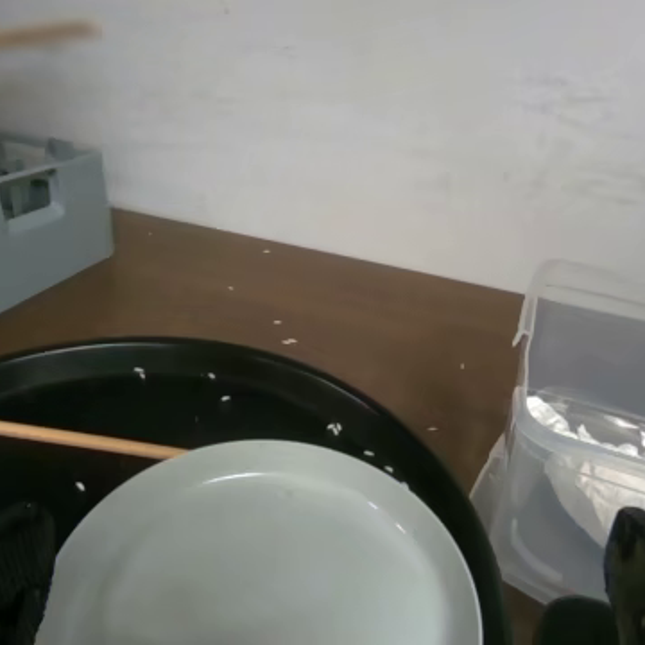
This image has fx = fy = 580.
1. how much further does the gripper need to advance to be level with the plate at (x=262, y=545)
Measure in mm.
145 mm forward.
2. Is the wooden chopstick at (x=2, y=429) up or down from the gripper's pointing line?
The gripper should go down.
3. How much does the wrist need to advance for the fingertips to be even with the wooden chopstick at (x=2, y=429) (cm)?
21.4 cm from the fingertips.
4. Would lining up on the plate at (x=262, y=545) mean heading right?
no
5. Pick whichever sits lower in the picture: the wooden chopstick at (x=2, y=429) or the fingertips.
In the picture, the fingertips appear lower than the wooden chopstick at (x=2, y=429).
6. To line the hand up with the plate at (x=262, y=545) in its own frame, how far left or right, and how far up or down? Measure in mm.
Shift 33 mm left and 151 mm down.
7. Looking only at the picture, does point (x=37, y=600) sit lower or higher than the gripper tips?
Point (x=37, y=600) is lower in the picture.
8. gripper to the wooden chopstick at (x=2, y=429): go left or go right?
Left, judging by the image.
